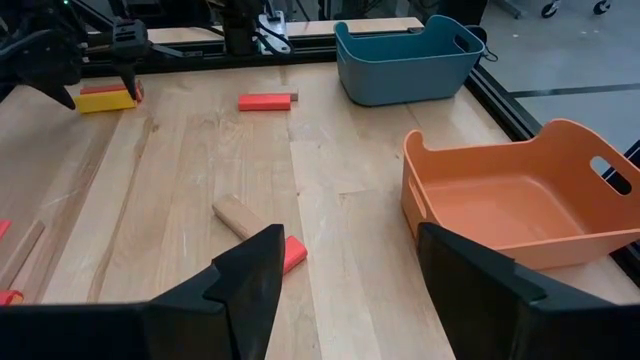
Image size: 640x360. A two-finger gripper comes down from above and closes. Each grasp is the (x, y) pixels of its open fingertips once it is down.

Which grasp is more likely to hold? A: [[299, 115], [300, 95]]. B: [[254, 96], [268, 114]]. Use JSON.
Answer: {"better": "B", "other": "slips"}

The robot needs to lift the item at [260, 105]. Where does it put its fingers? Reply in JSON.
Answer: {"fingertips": [[236, 107], [297, 102]]}

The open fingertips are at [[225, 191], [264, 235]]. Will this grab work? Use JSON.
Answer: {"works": true}

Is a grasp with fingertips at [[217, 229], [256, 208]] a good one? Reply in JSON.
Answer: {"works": true}

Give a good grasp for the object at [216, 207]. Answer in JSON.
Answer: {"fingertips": [[217, 231], [255, 203]]}

